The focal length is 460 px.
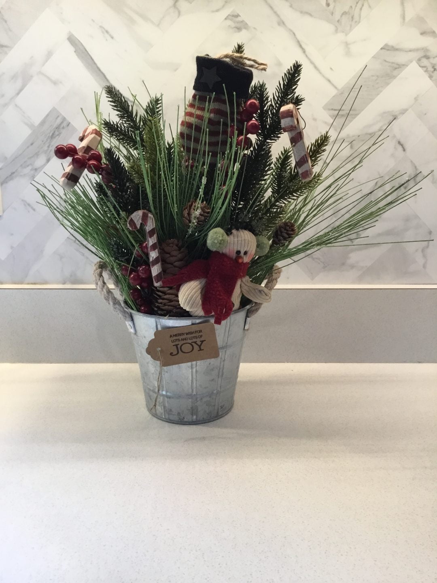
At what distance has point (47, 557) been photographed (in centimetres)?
43

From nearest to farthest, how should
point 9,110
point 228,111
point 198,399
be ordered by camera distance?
point 228,111 < point 198,399 < point 9,110

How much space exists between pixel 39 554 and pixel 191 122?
0.48 meters

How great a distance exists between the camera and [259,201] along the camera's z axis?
1.92 feet

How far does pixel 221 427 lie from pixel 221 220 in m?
0.29

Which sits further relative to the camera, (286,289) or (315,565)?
(286,289)

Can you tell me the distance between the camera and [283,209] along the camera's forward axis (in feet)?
2.00

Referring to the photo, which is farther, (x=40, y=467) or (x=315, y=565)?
(x=40, y=467)

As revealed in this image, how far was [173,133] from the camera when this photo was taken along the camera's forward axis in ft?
2.57

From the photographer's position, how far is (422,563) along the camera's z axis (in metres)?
0.43

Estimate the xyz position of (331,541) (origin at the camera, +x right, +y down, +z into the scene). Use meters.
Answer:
(0.11, 0.24, 0.45)

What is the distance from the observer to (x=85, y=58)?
2.47 ft

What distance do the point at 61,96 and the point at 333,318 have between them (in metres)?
0.60

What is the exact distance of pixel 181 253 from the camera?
0.55 meters

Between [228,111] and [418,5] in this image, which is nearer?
[228,111]

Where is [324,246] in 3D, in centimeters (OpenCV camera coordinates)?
(14, -6, 60)

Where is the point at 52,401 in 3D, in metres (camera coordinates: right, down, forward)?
(-0.26, 0.17, 0.72)

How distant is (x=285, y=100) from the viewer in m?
0.58

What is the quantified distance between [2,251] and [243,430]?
523 millimetres

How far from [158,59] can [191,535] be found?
2.27ft

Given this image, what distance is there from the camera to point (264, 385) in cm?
78

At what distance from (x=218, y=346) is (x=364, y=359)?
375 millimetres

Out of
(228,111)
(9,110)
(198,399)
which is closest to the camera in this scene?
(228,111)
